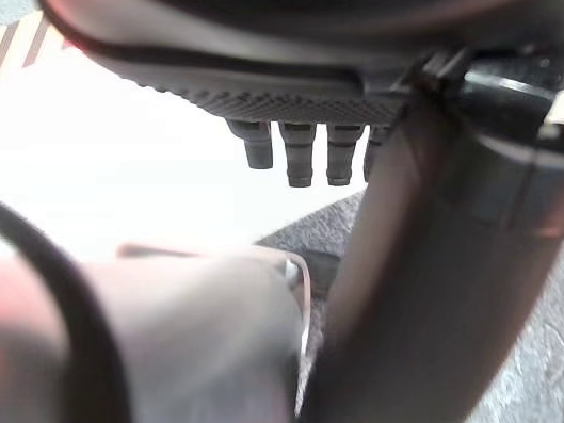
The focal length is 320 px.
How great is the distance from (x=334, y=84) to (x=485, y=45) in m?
0.026

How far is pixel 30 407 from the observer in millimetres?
82

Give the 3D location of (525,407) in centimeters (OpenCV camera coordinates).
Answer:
(39.4, 31.9, 48.8)

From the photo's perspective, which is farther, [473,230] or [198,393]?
[198,393]

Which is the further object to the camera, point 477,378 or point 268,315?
point 268,315

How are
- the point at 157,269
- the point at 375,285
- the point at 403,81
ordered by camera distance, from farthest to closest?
the point at 157,269 → the point at 375,285 → the point at 403,81

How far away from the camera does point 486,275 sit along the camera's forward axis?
0.061 metres

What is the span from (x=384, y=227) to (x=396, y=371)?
0.037 meters

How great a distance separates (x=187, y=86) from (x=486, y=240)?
0.223 ft

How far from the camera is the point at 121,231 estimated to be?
19.99 inches

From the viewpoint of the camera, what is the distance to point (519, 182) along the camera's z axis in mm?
50

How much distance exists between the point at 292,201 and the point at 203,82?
44.8 cm

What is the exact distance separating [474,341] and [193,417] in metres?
0.073

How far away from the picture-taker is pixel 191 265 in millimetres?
121

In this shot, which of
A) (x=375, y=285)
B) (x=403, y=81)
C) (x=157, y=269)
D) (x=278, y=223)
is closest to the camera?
(x=403, y=81)

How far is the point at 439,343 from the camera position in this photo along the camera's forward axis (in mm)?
71

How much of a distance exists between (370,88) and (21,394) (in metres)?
0.106

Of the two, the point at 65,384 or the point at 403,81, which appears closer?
the point at 403,81

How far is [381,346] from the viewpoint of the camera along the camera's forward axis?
80mm

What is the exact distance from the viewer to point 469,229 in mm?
58

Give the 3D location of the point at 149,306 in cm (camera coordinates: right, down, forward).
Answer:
(-3.3, 2.4, 8.7)

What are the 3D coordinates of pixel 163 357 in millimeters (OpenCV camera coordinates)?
(-26, 33, 77)

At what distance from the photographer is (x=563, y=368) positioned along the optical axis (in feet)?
1.631
